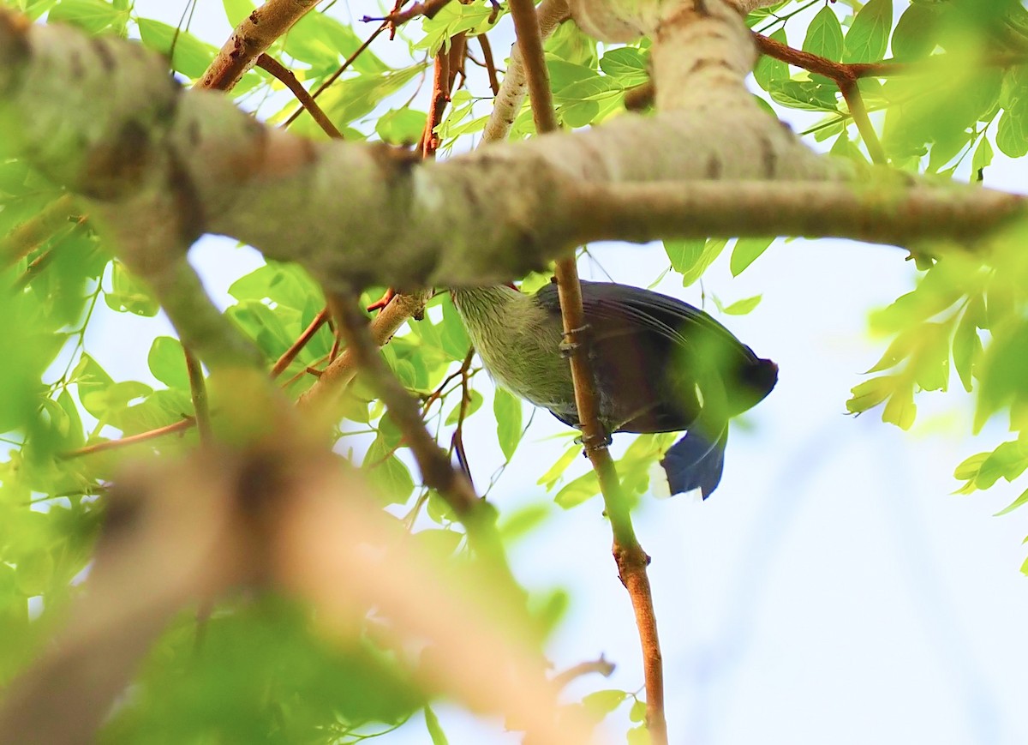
Question: In this photo, does the reddish twig at 837,77 lie less than 1300 mm from the point the shot was taken from? Reply YES or NO.
Answer: YES

Question: In this photo, does the spot at 154,412 lie less than 2400 mm from the point the shot was taken from? Reply YES or NO.
Answer: YES

Question: In this photo, does the spot at 988,8 lie less than 1000 mm from the point the shot was taken from? Reply YES or NO.
Answer: YES

Question: In this photo, does the spot at 614,401 lie less than 580 mm from the point the shot was taken from? Reply YES or NO.
Answer: NO

Question: In this photo, does the spot at 243,49 lie less than 2200 mm from the point the shot was taken from? Reply YES or NO.
Answer: YES

Question: How much distance lies between the reddish twig at 837,77 and the spot at 243,49, point to point in millimeters?
Answer: Best guess: 403 mm.

